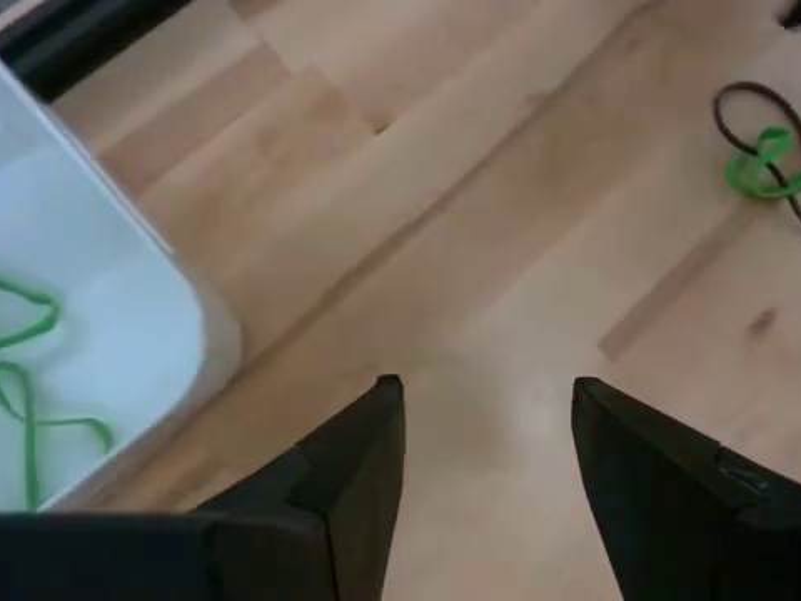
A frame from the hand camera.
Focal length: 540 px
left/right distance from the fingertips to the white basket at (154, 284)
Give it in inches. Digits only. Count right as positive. -5.0
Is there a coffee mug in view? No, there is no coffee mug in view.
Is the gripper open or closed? It is open.
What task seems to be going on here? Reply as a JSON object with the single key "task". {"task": "collecting green bands or strips into a white container"}
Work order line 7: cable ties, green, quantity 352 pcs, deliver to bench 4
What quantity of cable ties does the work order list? The work order lists 352 pcs of cable ties.
